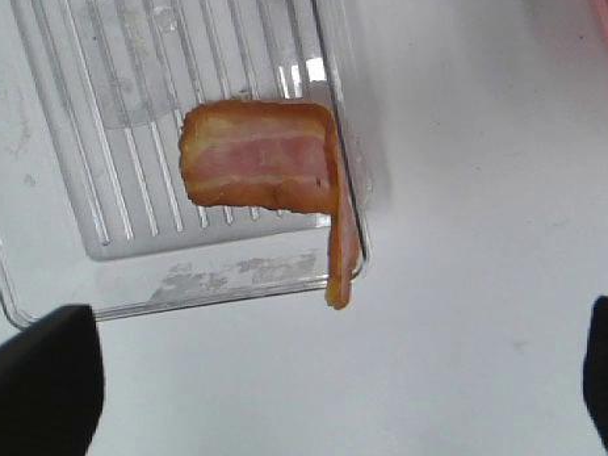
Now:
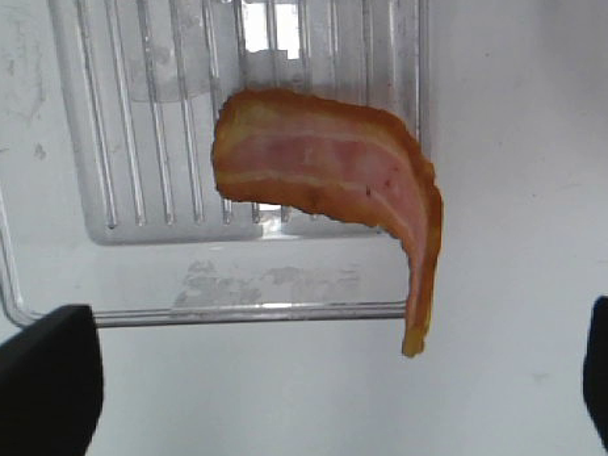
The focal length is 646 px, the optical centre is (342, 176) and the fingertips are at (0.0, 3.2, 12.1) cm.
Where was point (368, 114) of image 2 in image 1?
[303, 110]
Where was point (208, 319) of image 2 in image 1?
[179, 306]
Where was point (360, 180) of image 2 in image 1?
[309, 172]
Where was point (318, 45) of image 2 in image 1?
[257, 57]
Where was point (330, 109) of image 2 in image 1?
[273, 111]
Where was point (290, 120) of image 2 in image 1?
[243, 126]
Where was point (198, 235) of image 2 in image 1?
[181, 243]
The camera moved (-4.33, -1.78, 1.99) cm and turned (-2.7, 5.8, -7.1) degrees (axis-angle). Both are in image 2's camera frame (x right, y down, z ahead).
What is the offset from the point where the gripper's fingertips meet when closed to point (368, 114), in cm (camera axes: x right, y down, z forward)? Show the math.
In image 1: (303, 110)
Lens distortion: small
Without the rotation = (303, 110) rotated by (2.7, -5.8, 7.1) degrees = (247, 70)
Shift in x = 247 - 368 = -121 px
Pixels from centre = 247 - 342 = -95 px
Depth = (focal length · move right - pixels from centre · move ahead) / shift = (646 · (-4.33) - (-95) · 1.99) / (-121) = (-2797.18 - (-189.05)) / (-121) = -2608.13 / (-121) = 21.6 cm
Right of the camera = (x - centre x) · depth / focal length = (368 - 342) · 21.6 / 646 = 0.9 cm
Down from the camera = (y - centre y) · depth / focal length = (114 - 176) · 21.6 / 646 = -2.1 cm
From the fingertips = (right, down, depth) - fingertips = (0.9, -2.1, 21.6) - (0.0, 3.2, 12.1) = (0.9, -5.3, 9.5) cm
Between the fingers? no
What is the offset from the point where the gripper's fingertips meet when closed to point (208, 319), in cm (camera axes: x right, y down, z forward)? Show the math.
In image 1: (179, 306)
Lens distortion: small
Without the rotation = (179, 306) rotated by (2.7, -5.8, 7.1) degrees = (96, 253)
Shift in x = 96 - 208 = -112 px
Pixels from centre = 96 - 342 = -246 px
Depth = (focal length · move right - pixels from centre · move ahead) / shift = (646 · (-4.33) - (-246) · 1.99) / (-112) = (-2797.18 - (-489.54)) / (-112) = -2307.64 / (-112) = 20.6 cm
Right of the camera = (x - centre x) · depth / focal length = (208 - 342) · 20.6 / 646 = -4.3 cm
Down from the camera = (y - centre y) · depth / focal length = (319 - 176) · 20.6 / 646 = 4.6 cm
From the fingertips = (right, down, depth) - fingertips = (-4.3, 4.6, 20.6) - (0.0, 3.2, 12.1) = (-4.3, 1.4, 8.5) cm
Between the fingers? no
